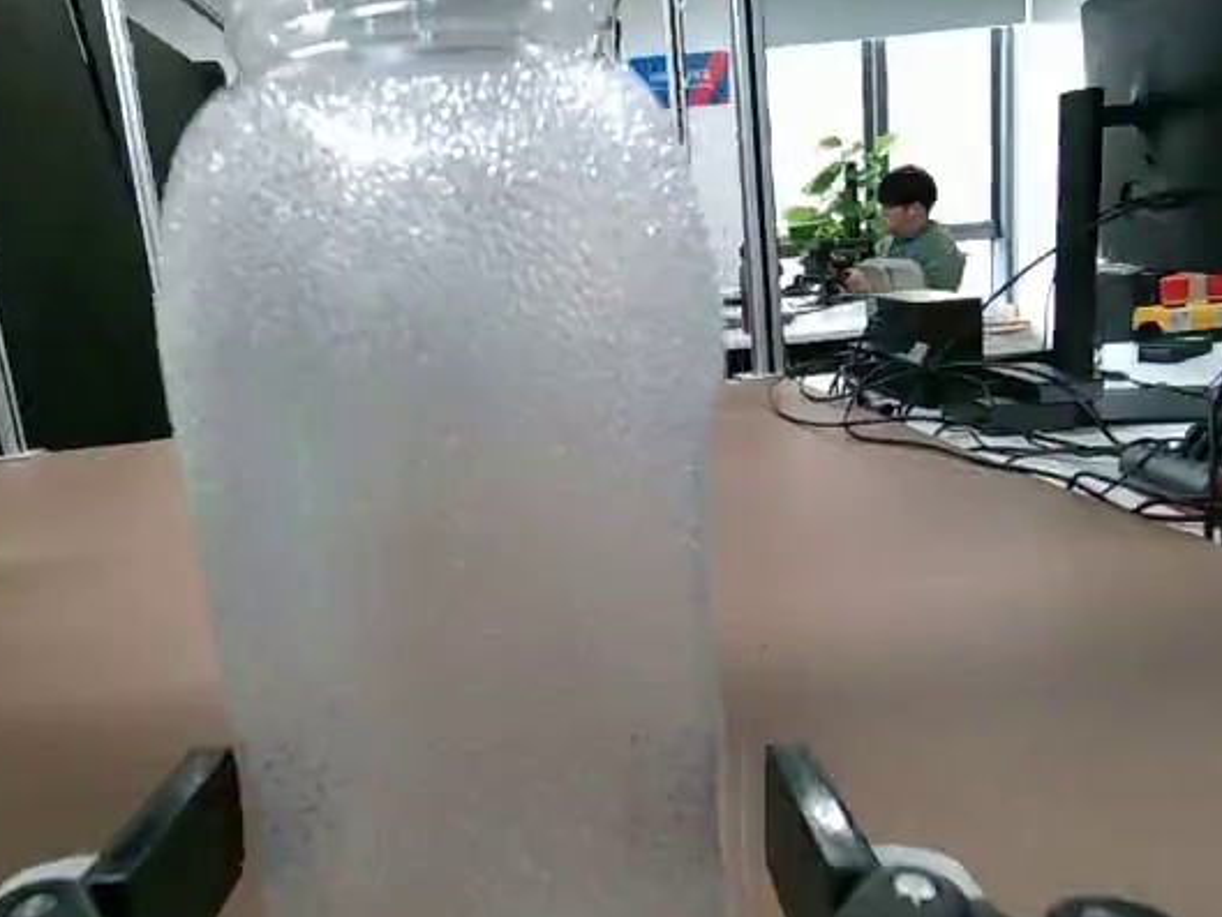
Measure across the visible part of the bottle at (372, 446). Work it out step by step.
Real size ≈ 7.5 cm
Edge pixels: (180, 455), (709, 432)
Size in the image = √((709 − 180)² + (455 − 432)²) = 529 px
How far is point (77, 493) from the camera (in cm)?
100.7
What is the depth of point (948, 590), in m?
0.50
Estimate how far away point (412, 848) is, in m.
0.12
